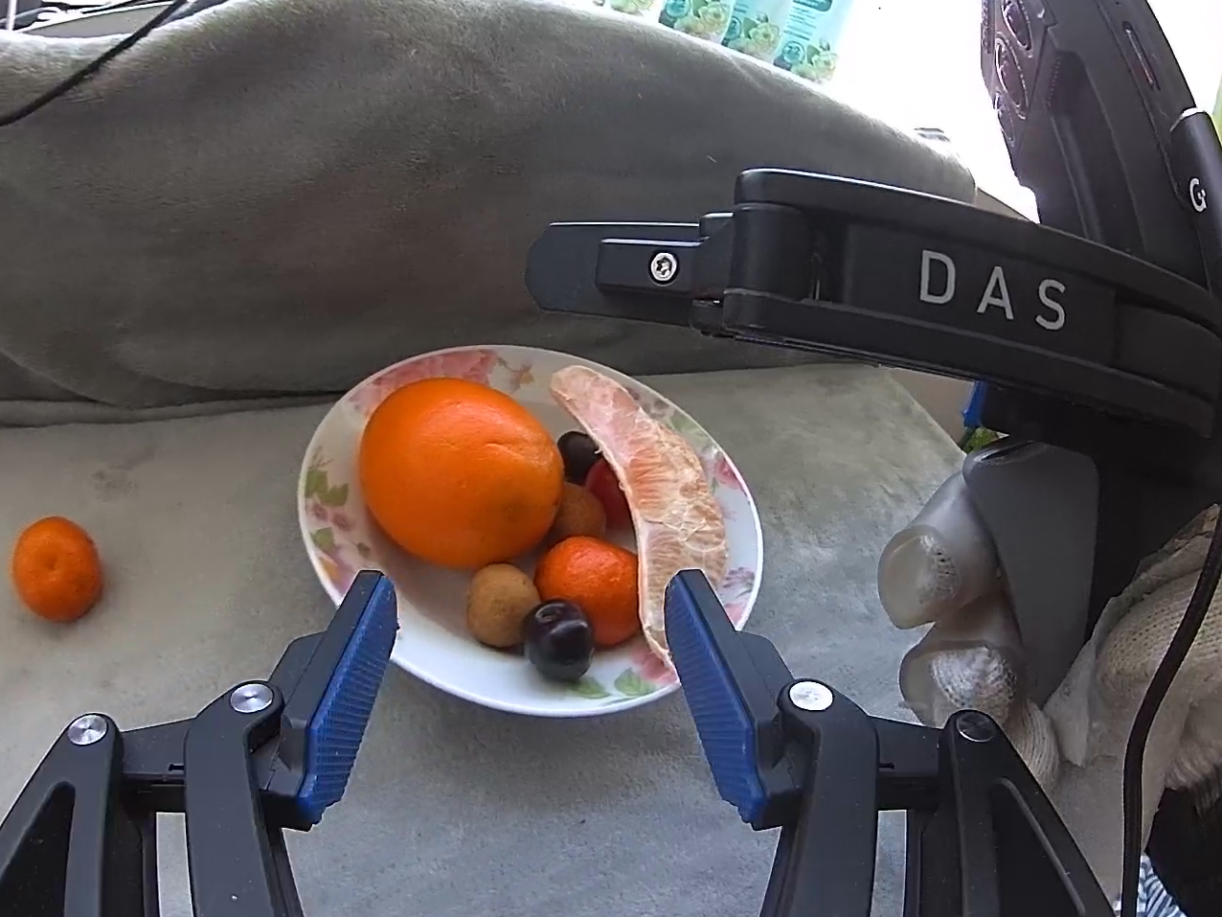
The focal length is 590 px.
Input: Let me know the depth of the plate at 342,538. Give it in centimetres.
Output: 19.1 centimetres
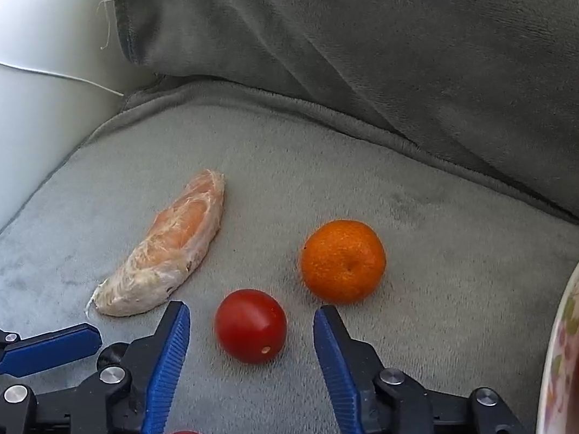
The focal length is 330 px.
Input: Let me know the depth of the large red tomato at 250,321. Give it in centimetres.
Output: 12.8 centimetres
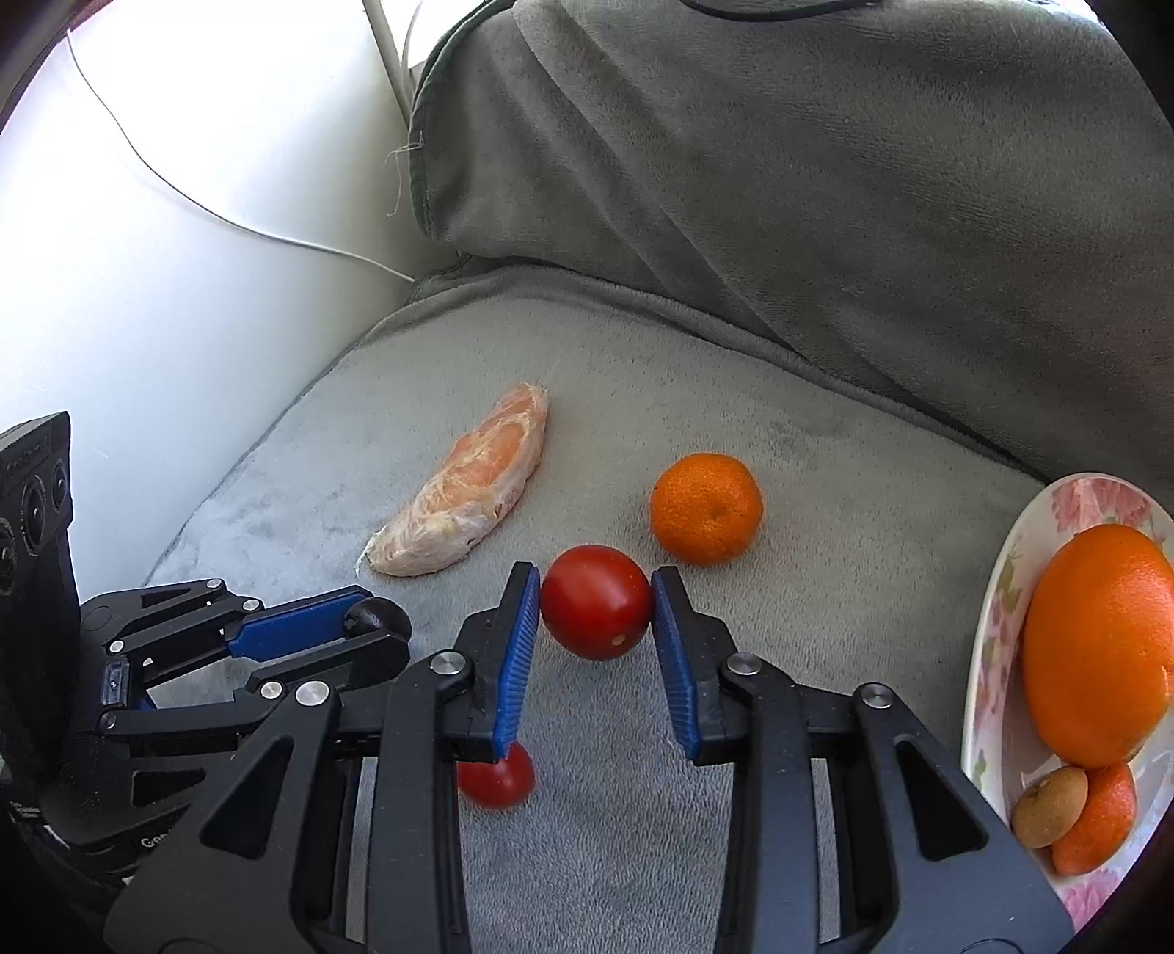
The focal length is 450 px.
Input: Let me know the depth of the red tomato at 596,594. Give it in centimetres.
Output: 10.9 centimetres
